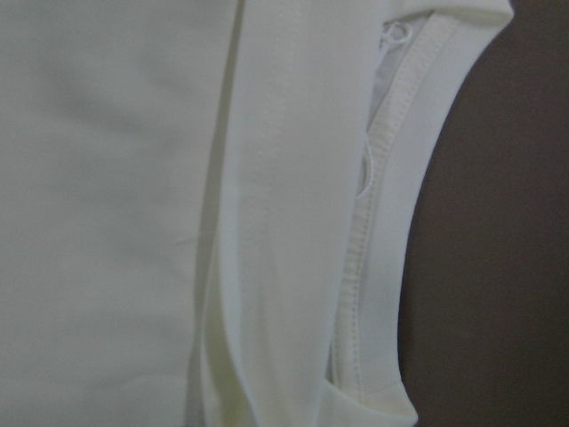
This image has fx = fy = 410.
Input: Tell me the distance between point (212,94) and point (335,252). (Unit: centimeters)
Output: Approx. 7.1 cm.
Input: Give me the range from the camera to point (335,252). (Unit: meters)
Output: Approx. 0.149 m.
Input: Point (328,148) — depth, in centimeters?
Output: Approx. 14.9 cm.
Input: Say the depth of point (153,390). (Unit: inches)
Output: Approx. 5.5 in.
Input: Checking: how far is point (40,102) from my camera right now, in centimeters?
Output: Approx. 13.2 cm.
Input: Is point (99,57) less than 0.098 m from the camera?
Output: Nope.
